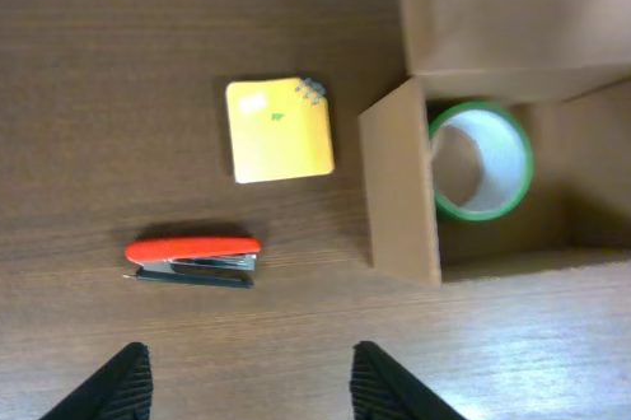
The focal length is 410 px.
For alignment with the tape roll at x=475, y=124, the direction of travel is right.
The Euclidean distance from the gripper fingertips to the box at x=548, y=50 is 28.9 cm.
The along-axis distance from the fingertips to the tape roll at x=475, y=124 works out to 26.1 cm.
